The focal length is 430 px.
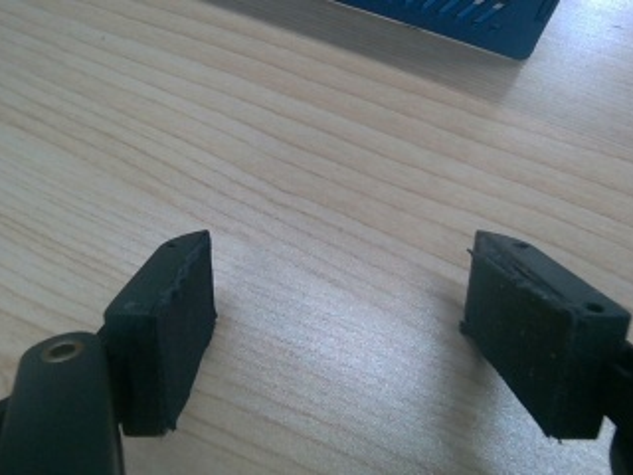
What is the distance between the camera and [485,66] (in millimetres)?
156

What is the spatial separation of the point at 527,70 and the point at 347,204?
8.9cm

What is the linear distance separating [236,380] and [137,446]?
0.025 metres

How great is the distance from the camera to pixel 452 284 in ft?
0.373

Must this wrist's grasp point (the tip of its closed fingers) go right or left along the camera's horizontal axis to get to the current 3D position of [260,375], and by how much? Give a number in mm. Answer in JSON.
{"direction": "left", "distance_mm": 19}

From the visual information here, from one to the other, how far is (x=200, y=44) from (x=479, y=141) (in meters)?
0.107

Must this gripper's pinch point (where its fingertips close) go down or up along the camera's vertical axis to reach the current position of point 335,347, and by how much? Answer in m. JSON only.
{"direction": "down", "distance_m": 0.020}

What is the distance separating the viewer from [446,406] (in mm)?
99

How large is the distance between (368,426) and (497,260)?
1.83 inches

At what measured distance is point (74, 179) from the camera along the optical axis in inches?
5.06

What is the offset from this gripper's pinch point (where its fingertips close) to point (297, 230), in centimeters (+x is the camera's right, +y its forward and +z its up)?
(-1.1, 0.8, 0.8)

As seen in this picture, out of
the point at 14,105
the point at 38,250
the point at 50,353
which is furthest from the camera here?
the point at 14,105

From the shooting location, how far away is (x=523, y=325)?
0.071 meters

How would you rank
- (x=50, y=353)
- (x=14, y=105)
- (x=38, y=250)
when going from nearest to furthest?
(x=50, y=353)
(x=38, y=250)
(x=14, y=105)

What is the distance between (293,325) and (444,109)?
89 mm

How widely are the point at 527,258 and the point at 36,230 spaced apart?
125 mm

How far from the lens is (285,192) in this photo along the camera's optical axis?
12.7 cm

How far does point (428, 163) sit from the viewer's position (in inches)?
5.25

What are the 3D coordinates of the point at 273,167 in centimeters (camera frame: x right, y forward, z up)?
(-1.3, 13.2, 2.2)

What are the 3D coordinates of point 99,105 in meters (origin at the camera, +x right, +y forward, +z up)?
(-0.074, 0.144, 0.045)

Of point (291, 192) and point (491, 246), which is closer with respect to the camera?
point (491, 246)

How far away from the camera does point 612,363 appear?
0.202 feet

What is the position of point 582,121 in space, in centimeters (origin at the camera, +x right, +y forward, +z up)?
(8.8, 14.4, 3.8)

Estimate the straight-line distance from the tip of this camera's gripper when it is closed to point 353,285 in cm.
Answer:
0.7

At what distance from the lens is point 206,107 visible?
14.4cm

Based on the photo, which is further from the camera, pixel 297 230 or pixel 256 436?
pixel 297 230

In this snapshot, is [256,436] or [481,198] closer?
[256,436]
